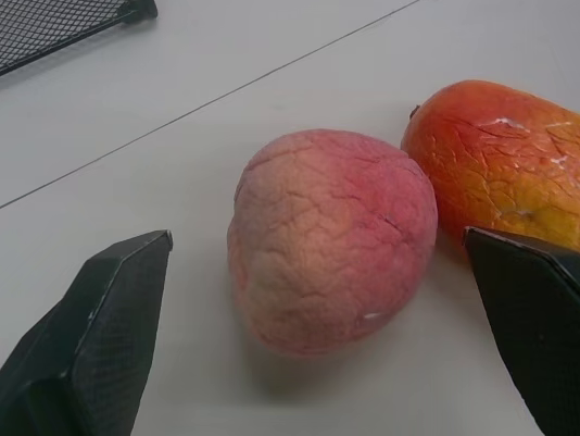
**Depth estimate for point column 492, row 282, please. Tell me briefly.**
4 in, roughly.

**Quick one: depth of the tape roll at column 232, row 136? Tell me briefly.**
I don't see a tape roll.

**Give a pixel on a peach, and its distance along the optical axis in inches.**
column 328, row 239, 4 in

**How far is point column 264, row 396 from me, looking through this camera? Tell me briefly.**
Roughly 5 in.

